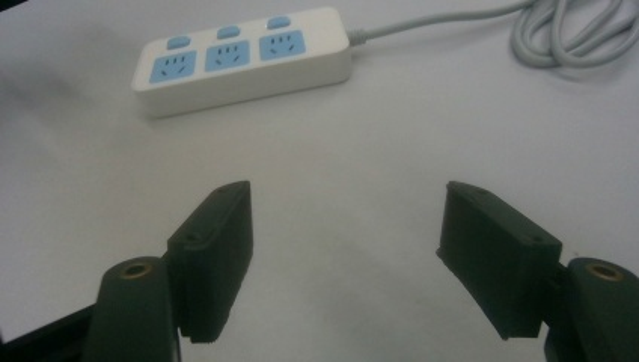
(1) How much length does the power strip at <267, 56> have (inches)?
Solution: 6.5 in
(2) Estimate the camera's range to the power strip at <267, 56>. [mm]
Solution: 243 mm
